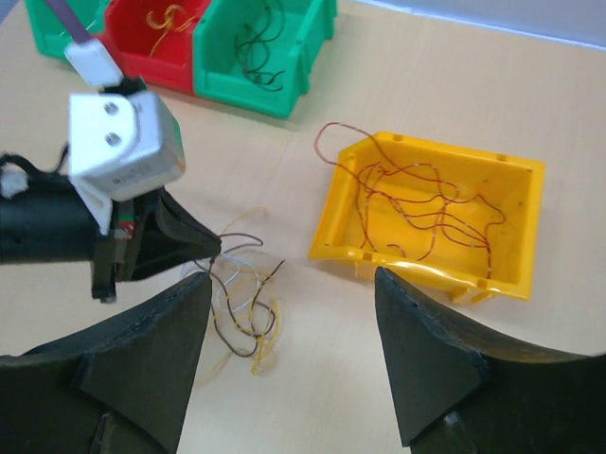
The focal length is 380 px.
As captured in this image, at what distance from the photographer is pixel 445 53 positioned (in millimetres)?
450

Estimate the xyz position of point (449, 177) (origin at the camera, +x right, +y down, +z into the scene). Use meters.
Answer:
(0.136, -0.049, 0.351)

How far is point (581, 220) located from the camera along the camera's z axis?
0.366 m

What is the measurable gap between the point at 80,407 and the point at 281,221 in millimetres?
341

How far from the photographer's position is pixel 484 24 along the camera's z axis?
0.457m

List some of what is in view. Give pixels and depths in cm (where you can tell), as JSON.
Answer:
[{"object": "cables", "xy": [246, 304]}, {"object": "yellow bin", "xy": [332, 222], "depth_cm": 34.9}]

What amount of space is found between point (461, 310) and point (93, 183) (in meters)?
0.320

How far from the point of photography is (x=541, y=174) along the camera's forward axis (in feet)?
1.005

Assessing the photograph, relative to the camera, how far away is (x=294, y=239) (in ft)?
1.291

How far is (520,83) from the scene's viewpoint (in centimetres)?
42.5

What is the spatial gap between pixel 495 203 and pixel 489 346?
1.057 feet

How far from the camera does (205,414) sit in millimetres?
347

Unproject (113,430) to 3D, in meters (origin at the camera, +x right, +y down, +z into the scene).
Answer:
(-0.038, 0.040, 0.073)

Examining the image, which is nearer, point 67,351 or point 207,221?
point 67,351

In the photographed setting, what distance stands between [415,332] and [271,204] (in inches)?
12.84

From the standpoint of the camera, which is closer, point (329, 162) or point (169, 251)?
point (169, 251)

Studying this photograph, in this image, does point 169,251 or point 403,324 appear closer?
point 403,324

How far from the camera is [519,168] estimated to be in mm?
311
